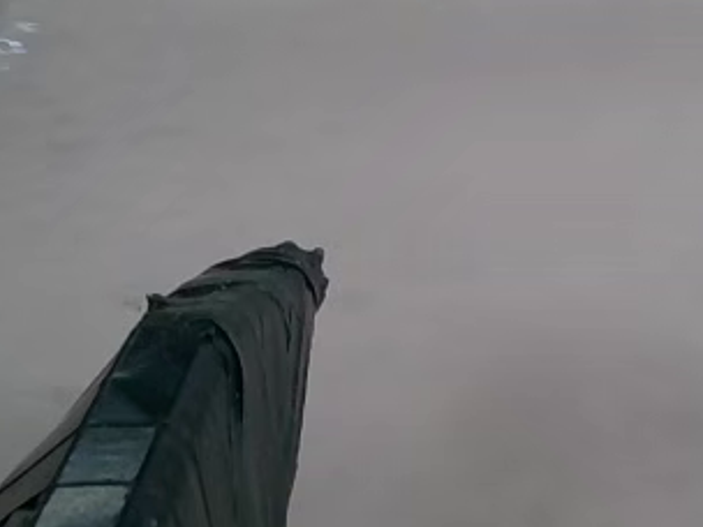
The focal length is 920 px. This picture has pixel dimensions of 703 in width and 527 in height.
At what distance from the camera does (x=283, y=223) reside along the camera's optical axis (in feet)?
0.594

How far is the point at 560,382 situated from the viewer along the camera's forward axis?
0.464 feet

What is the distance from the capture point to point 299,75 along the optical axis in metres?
0.220

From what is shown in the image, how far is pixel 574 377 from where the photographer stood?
14.2 cm

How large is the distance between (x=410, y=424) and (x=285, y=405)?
48mm

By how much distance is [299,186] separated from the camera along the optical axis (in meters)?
0.190

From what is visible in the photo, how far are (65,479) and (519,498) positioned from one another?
79 millimetres

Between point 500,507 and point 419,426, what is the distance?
0.017 metres

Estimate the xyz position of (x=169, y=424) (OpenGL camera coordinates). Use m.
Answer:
(-0.012, -0.011, -0.066)

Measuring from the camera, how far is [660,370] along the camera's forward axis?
0.463ft

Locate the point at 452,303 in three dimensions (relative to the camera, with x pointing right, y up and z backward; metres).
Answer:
(0.017, -0.007, -0.157)

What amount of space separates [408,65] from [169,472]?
0.558ft

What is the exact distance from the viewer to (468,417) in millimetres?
137

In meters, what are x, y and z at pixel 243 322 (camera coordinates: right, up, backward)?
(-0.009, -0.005, -0.079)

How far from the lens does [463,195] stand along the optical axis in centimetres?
18.4

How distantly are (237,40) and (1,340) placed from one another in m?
0.102

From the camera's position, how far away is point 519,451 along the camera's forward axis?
5.22 inches
